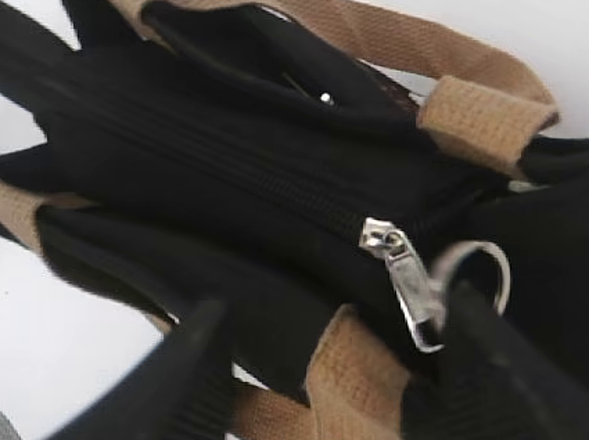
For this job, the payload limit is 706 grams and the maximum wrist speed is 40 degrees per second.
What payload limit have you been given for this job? The payload limit for this job is 706 grams.
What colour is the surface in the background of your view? White or pale grey
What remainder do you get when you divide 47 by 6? Dividing 47 by 6 leaves a remainder of 5.
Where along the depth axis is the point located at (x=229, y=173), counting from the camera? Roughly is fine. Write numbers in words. one hundred eighty-four millimetres
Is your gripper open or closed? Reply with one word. Open
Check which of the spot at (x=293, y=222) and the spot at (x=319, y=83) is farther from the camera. the spot at (x=319, y=83)
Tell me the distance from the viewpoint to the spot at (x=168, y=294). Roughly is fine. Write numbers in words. one hundred ninety-one millimetres
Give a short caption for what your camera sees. Black bag with tan straps, seen from above
